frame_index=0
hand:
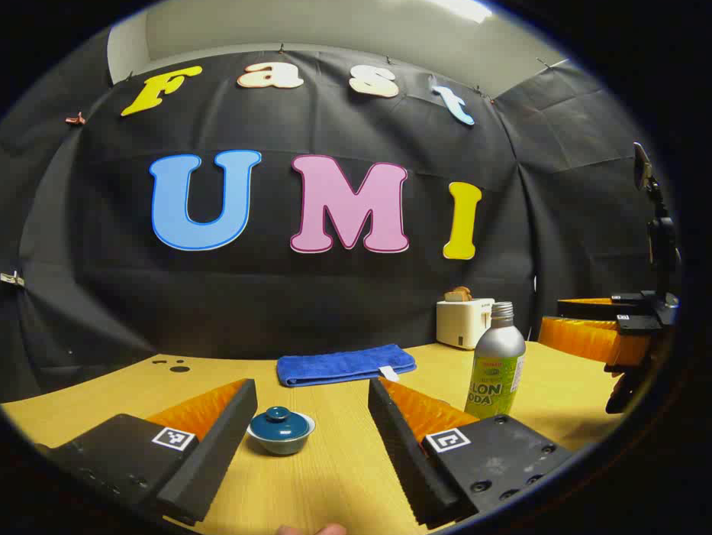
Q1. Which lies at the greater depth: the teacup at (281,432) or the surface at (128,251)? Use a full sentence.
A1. Of the two, the teacup at (281,432) and the surface at (128,251), the farther is the surface at (128,251).

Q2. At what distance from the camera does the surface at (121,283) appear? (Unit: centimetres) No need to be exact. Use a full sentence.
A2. The scene depth at the surface at (121,283) is 49 centimetres.

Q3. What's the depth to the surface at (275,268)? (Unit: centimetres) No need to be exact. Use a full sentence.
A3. Relative to the camera, the surface at (275,268) sits at a depth of 67 centimetres.

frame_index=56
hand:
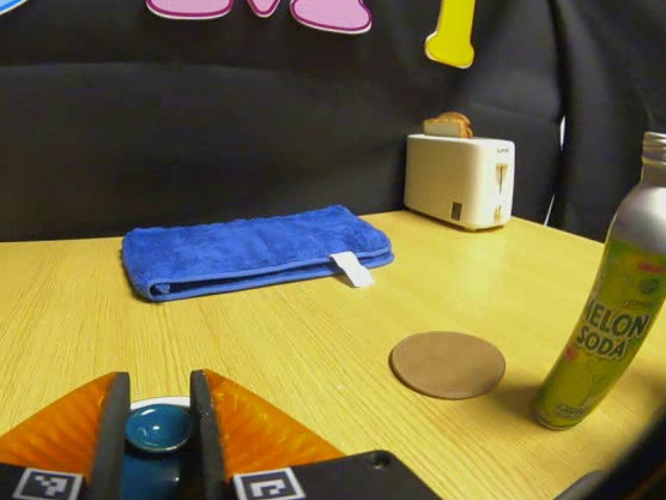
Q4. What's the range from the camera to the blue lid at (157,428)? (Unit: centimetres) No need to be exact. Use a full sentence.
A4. The blue lid at (157,428) has a depth from the camera of 11 centimetres.

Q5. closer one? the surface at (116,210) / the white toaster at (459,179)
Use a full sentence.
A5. Measured from the camera, the closer of the surface at (116,210) and the white toaster at (459,179) is the surface at (116,210).

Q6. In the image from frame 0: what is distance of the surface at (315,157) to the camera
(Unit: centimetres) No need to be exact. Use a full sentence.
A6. The surface at (315,157) has a depth from the camera of 70 centimetres.

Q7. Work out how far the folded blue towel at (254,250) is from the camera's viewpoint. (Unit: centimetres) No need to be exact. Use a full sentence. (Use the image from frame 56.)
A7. The range from the camera to the folded blue towel at (254,250) is 44 centimetres.

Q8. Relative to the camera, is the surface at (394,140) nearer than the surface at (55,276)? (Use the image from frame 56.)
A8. No

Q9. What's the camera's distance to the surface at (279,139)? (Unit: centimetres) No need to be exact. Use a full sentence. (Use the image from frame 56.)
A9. The depth of the surface at (279,139) is 59 centimetres.

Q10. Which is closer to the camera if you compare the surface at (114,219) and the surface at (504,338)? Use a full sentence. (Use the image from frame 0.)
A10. Comparing how far the surface at (114,219) and the surface at (504,338) are from the camera, the nearer is the surface at (504,338).

